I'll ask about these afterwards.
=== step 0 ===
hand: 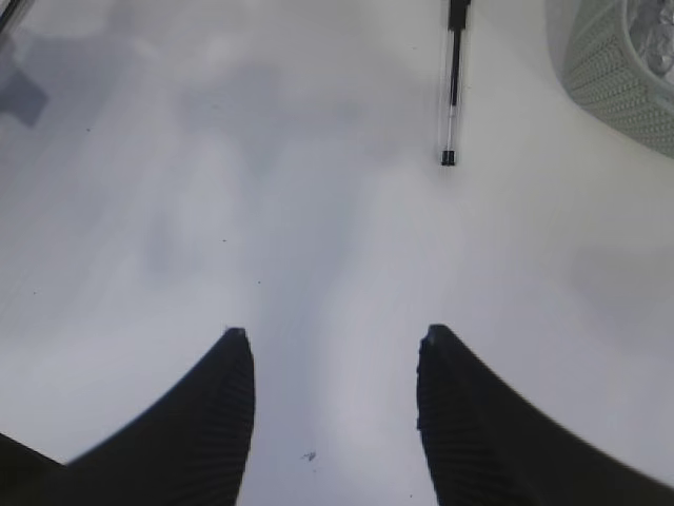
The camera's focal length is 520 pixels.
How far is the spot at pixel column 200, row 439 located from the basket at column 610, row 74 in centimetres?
Estimated: 25.8 centimeters.
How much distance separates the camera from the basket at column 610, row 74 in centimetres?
Estimated at 25.4 centimeters.
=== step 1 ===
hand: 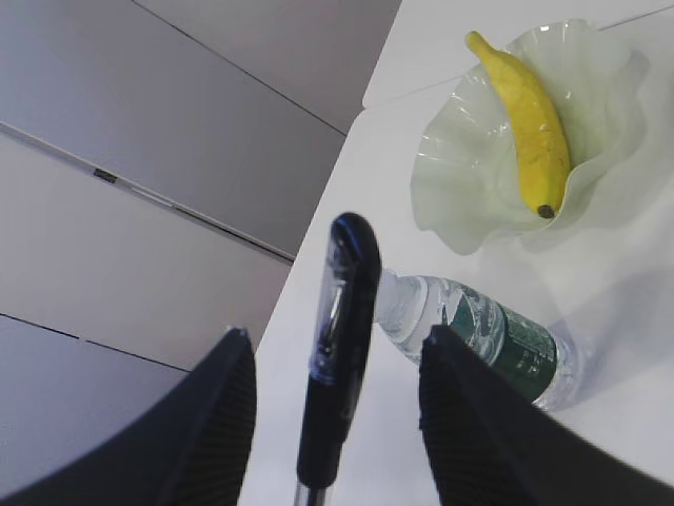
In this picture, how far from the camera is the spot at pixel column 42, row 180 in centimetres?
Maybe 111.8 centimeters.
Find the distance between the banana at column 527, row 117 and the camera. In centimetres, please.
Roughly 47.0 centimeters.
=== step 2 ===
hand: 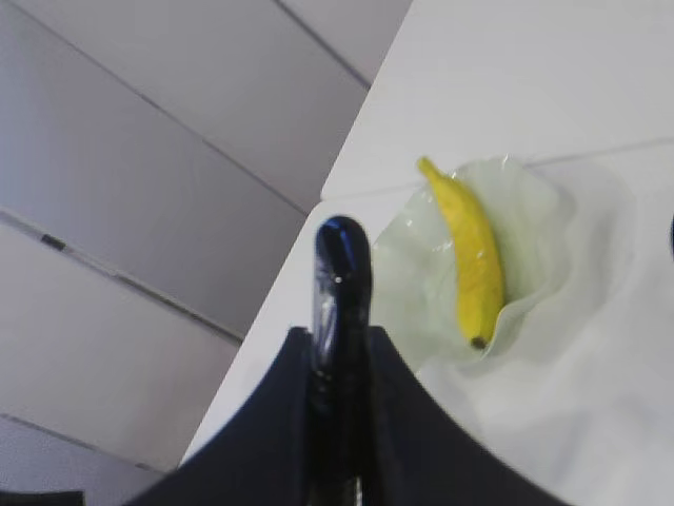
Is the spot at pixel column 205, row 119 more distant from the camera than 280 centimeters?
No
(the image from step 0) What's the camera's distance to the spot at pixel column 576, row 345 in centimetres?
It's about 32.0 centimeters away.
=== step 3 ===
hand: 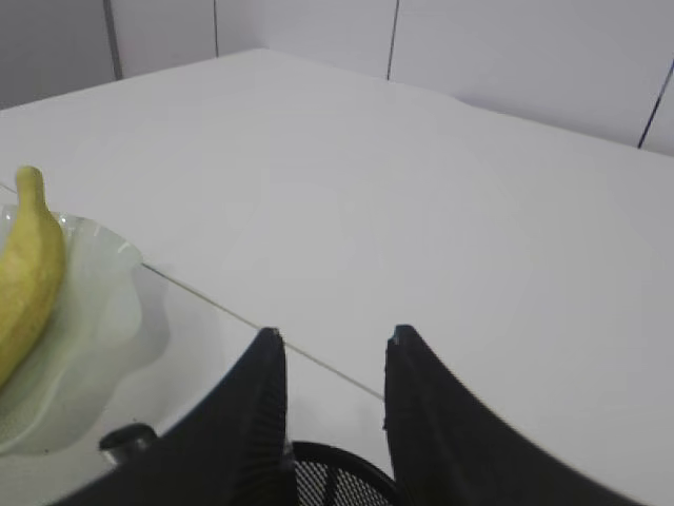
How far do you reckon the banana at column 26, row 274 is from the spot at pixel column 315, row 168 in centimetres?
Looks like 33.3 centimeters.
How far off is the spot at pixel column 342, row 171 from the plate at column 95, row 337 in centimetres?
~34.5 centimeters
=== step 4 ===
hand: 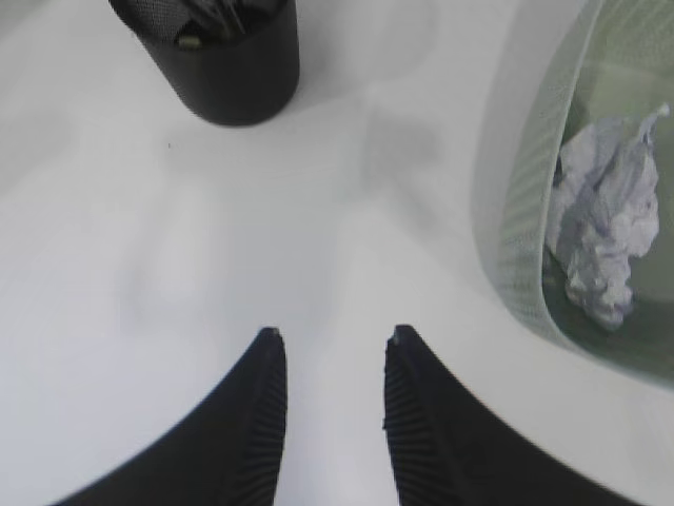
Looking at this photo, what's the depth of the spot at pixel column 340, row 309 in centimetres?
30.6 centimeters or so.
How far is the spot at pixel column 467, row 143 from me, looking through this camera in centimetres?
32.4 centimeters, roughly.
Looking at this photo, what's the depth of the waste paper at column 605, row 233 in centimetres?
Looks like 26.8 centimeters.
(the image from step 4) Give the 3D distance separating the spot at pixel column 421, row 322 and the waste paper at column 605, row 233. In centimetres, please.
10.9 centimeters or so.
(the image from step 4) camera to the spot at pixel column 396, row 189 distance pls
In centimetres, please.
Maybe 31.8 centimeters.
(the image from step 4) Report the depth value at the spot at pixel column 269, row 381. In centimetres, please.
About 9.2 centimeters.
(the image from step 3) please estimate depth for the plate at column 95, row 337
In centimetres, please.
The depth is 32.2 centimeters.
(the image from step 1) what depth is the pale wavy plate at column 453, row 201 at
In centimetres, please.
51.3 centimeters or so.
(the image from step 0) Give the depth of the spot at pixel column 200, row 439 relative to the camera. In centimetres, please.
Looks like 7.7 centimeters.
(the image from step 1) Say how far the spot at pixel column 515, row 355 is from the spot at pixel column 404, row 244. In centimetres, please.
Estimated: 28.5 centimeters.
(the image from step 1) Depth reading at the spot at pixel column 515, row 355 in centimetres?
About 32.8 centimeters from the camera.
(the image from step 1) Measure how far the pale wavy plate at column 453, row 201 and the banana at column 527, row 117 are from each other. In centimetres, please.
~10.2 centimeters
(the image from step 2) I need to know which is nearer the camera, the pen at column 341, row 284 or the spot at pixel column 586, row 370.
Pretty sure it's the pen at column 341, row 284.
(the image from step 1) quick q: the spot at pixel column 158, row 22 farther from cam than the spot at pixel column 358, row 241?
Yes
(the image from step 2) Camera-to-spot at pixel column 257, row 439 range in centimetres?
Maybe 7.4 centimeters.
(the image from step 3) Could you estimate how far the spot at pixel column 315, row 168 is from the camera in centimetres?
60.2 centimeters, roughly.
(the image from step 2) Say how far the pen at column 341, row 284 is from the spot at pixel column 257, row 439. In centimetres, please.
Approximately 2.6 centimeters.
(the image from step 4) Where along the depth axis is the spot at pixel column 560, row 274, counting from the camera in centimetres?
It's 28.9 centimeters away.
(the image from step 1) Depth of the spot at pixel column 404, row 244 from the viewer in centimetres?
I'd say 60.3 centimeters.
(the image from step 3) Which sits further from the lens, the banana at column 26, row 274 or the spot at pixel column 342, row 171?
The spot at pixel column 342, row 171.
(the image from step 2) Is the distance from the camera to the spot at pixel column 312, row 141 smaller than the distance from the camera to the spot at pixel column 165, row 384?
No
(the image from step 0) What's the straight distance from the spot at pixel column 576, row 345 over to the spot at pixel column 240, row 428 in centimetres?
Looks like 27.5 centimeters.
